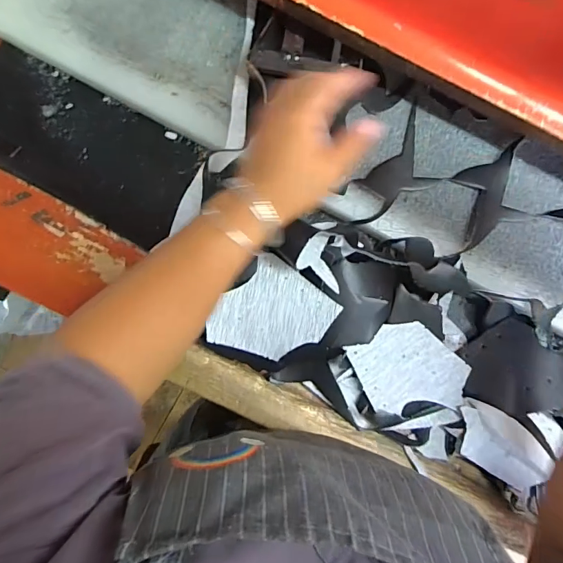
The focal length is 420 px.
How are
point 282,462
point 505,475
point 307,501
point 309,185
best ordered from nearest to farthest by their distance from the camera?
point 307,501, point 282,462, point 309,185, point 505,475

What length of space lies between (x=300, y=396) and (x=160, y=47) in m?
0.404

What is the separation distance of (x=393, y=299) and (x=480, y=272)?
0.099 metres

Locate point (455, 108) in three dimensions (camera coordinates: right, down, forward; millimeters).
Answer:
(187, -186, 456)

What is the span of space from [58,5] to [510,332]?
60.9 cm

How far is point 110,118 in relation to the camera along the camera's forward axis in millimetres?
487

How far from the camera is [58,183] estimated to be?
0.471 m

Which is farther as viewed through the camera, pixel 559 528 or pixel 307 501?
pixel 559 528

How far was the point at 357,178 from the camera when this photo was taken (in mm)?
460

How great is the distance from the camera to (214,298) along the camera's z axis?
0.348m

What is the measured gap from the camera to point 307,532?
0.212 metres

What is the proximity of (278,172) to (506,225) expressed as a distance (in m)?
0.279

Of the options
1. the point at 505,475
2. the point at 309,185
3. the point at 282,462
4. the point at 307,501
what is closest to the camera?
the point at 307,501

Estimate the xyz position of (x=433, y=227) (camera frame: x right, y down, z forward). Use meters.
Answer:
(0.165, -0.058, 0.458)

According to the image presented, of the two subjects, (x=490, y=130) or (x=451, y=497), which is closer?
(x=451, y=497)

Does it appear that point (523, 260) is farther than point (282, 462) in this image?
Yes

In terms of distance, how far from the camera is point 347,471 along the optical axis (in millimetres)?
284

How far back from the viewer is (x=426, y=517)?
0.865 feet

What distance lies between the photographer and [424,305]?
17.80 inches

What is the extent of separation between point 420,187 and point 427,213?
0.098 feet

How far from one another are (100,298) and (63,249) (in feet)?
0.609

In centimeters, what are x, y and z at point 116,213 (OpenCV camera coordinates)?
(-18.5, -7.6, 47.1)

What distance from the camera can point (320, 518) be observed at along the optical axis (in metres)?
0.223
